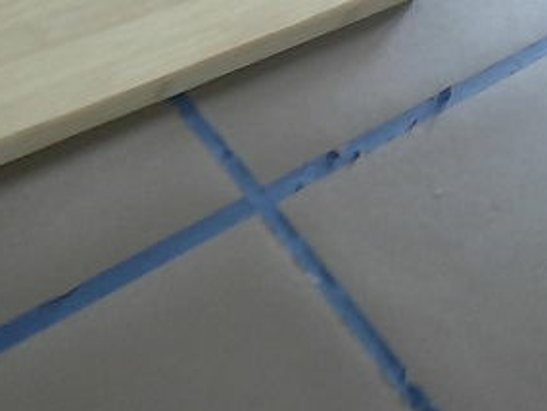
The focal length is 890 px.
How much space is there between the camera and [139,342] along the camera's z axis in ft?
1.142

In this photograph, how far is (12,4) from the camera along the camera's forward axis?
1.312 feet

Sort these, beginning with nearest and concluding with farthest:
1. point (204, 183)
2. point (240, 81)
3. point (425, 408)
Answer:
1. point (425, 408)
2. point (204, 183)
3. point (240, 81)

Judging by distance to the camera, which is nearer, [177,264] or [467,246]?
[177,264]

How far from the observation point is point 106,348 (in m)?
0.344

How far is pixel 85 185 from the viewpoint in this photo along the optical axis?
380mm

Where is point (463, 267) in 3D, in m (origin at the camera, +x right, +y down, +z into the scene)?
(0.086, 0.028, 0.400)

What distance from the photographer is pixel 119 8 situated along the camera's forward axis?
0.413 metres

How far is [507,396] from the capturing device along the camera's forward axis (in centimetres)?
36.9

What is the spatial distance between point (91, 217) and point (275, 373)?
0.326ft

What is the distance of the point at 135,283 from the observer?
1.184 feet

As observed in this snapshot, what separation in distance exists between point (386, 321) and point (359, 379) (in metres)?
0.030

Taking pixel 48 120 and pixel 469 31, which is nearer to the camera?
pixel 48 120

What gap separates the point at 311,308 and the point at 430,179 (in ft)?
0.316

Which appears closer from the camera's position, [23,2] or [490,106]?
[23,2]

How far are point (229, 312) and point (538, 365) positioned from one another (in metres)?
0.136

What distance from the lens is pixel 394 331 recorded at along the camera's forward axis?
14.73 inches

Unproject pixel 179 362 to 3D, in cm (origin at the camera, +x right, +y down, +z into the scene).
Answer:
(-3.6, 6.1, 34.7)

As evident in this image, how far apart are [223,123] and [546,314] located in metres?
0.170

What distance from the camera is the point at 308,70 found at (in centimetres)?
44.3

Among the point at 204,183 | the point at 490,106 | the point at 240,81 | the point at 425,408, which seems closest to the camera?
the point at 425,408

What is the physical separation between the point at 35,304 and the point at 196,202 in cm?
8.1

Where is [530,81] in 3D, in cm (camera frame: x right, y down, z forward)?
(13.9, -6.7, 47.5)
